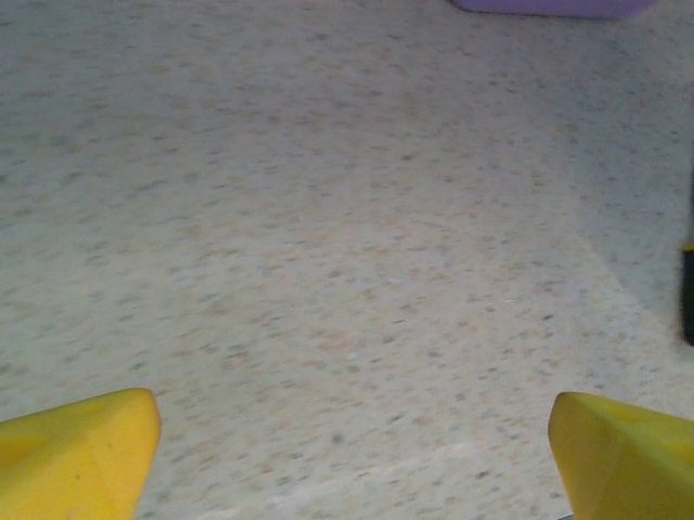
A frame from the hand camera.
* **further back: the spot at pixel (1, 371) or the spot at pixel (341, 28):** The spot at pixel (341, 28)
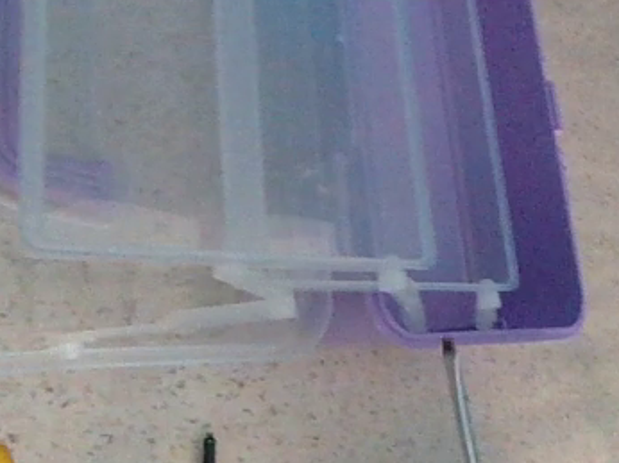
* **further back: the spot at pixel (516, 47) or the spot at pixel (92, 335):** The spot at pixel (516, 47)
